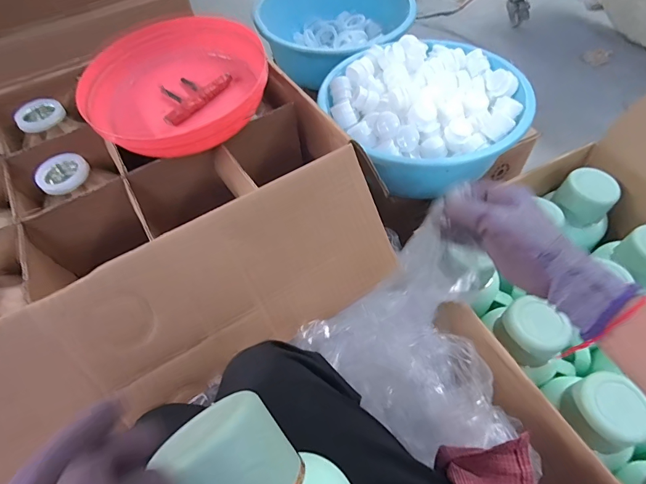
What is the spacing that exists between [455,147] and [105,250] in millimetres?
559

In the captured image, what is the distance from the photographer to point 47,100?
1.746ft

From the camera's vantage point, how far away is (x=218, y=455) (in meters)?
0.240

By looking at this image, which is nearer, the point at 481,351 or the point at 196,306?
the point at 196,306

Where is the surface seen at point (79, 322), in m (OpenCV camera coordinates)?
(-0.225, 0.075, 0.369)

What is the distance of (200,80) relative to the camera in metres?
0.541

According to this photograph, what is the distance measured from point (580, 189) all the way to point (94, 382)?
29.64 inches

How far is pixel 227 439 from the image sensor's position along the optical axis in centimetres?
24.7

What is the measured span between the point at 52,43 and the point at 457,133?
0.744m

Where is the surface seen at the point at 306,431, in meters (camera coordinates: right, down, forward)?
(-0.014, 0.159, 0.333)

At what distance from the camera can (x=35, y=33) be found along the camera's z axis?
702 mm

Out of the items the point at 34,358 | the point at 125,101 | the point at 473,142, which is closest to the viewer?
the point at 34,358

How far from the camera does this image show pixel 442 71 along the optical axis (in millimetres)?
734

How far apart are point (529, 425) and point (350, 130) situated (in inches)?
19.08

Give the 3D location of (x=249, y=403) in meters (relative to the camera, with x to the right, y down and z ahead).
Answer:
(-0.049, 0.110, 0.270)

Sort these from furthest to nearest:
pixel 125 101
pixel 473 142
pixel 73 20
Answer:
pixel 73 20 → pixel 473 142 → pixel 125 101

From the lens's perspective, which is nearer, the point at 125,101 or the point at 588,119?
the point at 125,101

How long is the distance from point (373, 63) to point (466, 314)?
0.496m

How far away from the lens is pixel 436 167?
2.067ft

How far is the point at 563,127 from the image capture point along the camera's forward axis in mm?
1393

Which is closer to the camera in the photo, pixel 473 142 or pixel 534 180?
pixel 473 142

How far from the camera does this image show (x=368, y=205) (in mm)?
478

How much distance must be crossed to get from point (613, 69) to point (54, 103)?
1614 millimetres
